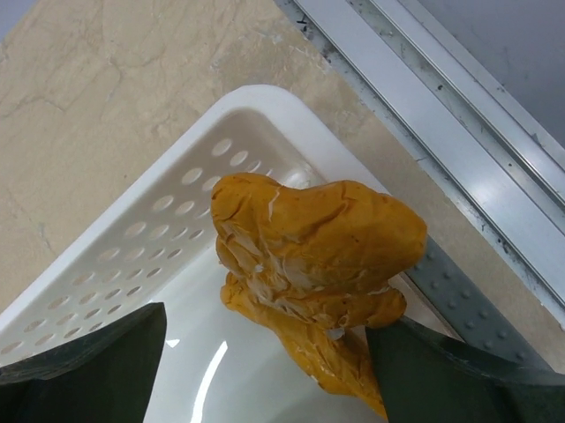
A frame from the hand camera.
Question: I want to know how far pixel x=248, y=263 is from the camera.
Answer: about 117 millimeters

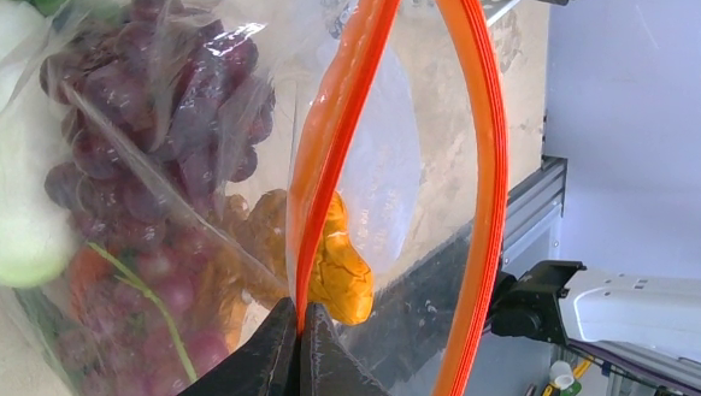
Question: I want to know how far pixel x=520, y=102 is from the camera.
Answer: about 678 millimeters

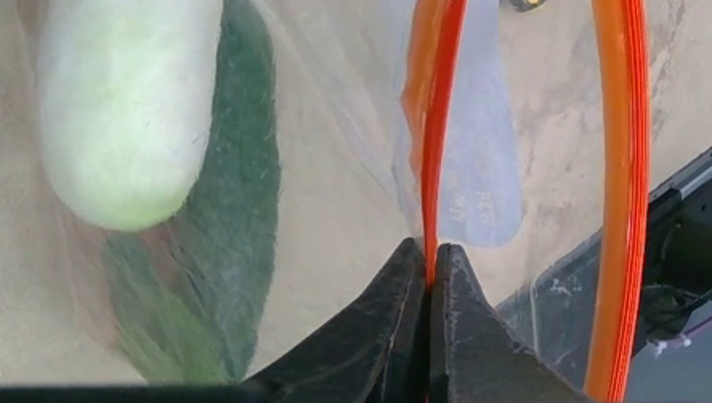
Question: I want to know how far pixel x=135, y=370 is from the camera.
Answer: about 374 millimeters

